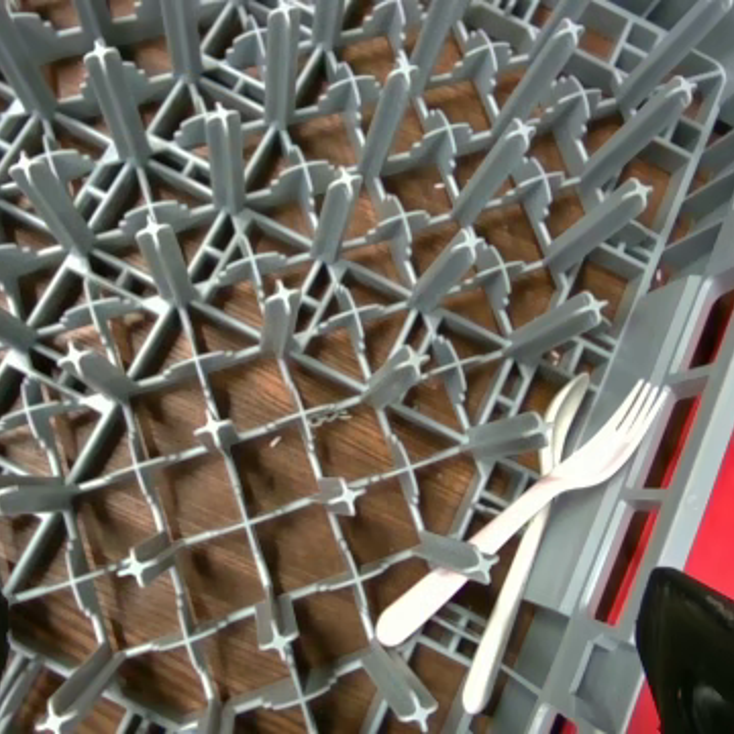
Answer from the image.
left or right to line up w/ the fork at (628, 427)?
right
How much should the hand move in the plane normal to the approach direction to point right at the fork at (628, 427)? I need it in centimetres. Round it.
right 13 centimetres and down 7 centimetres
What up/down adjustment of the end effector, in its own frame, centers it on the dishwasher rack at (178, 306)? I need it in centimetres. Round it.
down 4 centimetres
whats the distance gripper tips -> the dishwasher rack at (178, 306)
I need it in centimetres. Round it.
roughly 24 centimetres
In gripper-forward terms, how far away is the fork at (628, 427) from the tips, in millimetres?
roughly 165 millimetres
